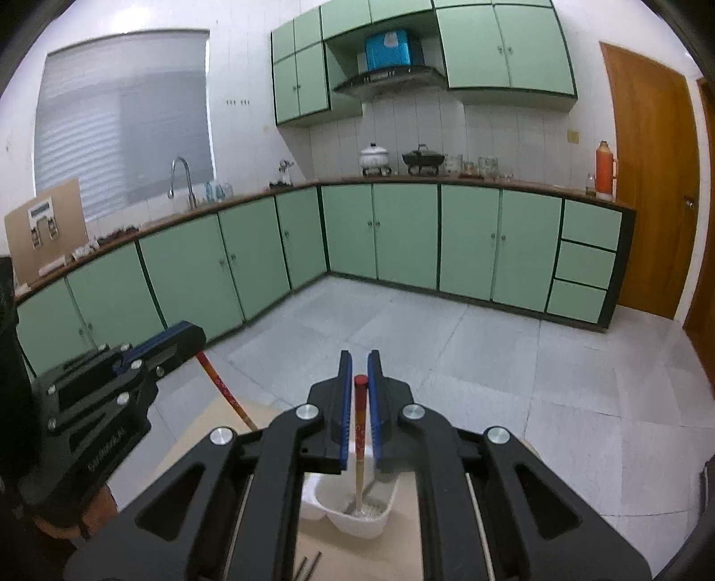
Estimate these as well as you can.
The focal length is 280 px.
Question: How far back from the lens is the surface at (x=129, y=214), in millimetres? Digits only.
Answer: 1248

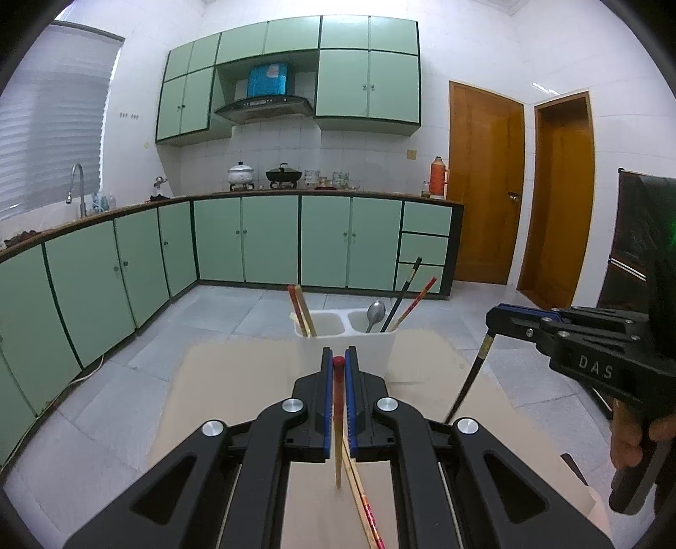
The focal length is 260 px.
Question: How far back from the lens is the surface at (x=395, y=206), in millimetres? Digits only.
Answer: 1720

